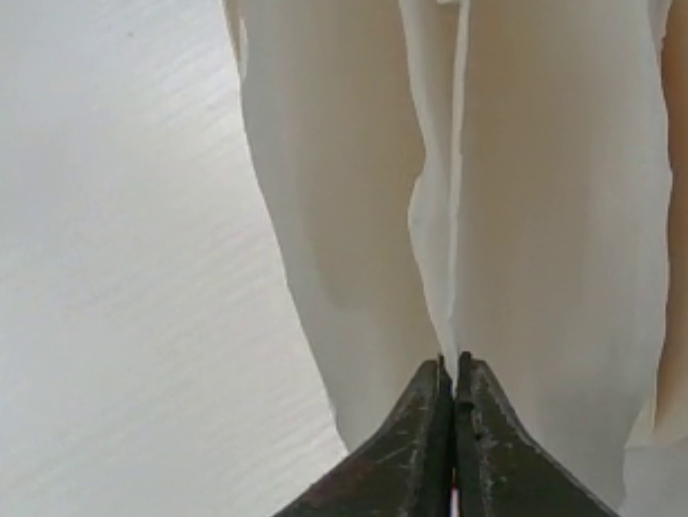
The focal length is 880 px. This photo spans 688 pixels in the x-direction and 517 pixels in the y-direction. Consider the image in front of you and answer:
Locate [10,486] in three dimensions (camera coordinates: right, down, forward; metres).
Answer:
(-0.094, 0.065, 0.266)

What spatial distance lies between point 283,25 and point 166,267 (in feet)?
0.457

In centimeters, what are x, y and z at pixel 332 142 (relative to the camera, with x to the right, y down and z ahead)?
(-0.1, -1.7, 13.3)

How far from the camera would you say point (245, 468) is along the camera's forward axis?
0.241 m

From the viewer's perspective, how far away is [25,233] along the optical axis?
274 mm

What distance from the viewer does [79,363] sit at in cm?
26.3

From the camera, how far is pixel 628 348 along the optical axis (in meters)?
0.139

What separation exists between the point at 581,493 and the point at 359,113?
0.067 m

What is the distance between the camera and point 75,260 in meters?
0.267

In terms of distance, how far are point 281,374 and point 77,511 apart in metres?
0.071

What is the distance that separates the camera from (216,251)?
0.252m

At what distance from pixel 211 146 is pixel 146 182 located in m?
0.022

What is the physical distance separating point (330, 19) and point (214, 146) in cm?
13.3

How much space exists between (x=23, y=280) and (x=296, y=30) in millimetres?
173

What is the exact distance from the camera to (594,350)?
5.42 inches

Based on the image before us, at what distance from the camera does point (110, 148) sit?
26.8 cm

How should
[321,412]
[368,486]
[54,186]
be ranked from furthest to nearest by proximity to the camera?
[54,186], [321,412], [368,486]

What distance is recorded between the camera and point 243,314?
0.247 meters

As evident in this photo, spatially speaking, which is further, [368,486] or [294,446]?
[294,446]

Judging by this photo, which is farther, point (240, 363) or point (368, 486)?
point (240, 363)

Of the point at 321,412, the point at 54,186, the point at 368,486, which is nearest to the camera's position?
the point at 368,486

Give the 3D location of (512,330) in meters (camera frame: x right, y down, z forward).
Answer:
(0.026, 0.011, 0.133)
